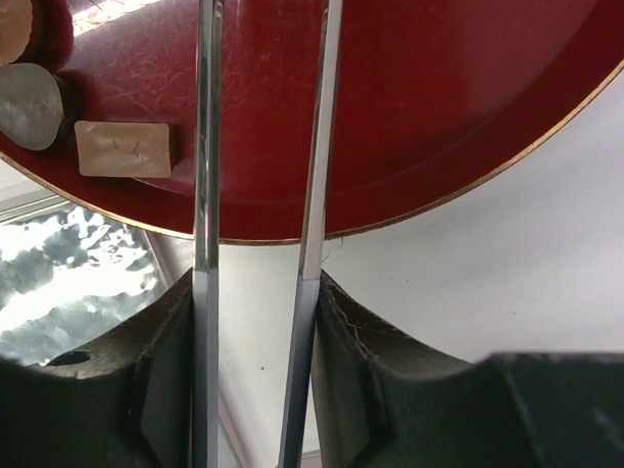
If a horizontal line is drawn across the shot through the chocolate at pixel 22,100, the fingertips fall below it.
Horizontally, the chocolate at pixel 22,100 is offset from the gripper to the left.
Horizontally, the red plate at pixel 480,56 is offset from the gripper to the right.
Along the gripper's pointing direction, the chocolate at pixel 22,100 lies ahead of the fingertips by 2.2 in.
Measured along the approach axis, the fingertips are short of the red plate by 3.0 in.
